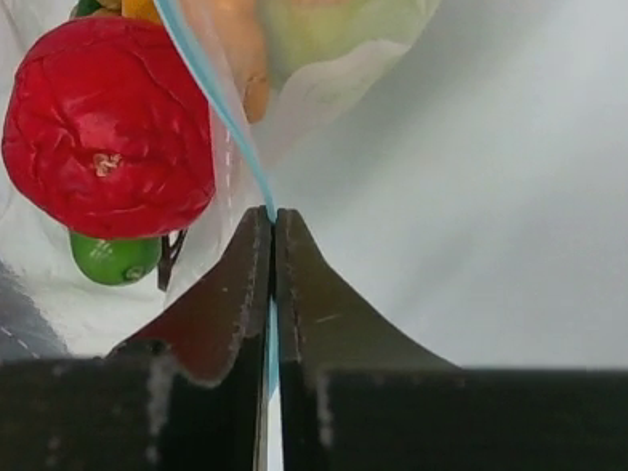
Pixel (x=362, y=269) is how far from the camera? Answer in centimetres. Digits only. 30.8
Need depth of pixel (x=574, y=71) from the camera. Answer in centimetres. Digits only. 28.6
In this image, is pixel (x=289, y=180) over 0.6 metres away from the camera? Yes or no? No
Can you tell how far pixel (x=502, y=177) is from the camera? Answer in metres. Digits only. 0.292
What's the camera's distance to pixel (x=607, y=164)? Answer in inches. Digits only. 11.0
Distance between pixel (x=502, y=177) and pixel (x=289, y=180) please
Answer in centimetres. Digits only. 10.3
